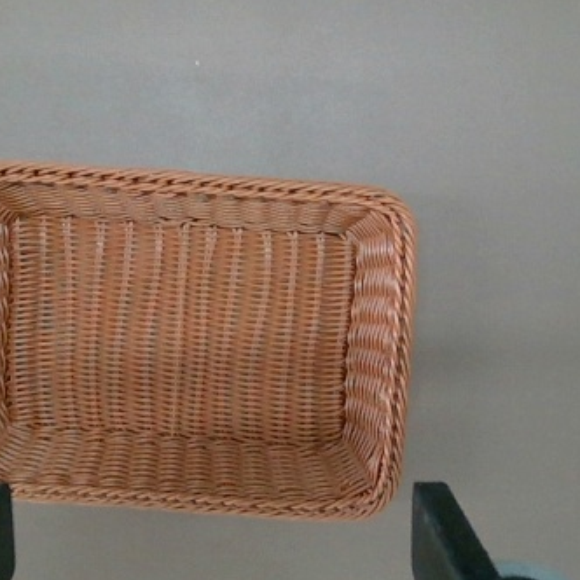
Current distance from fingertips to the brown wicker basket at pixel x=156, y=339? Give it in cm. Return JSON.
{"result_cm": 38.5}

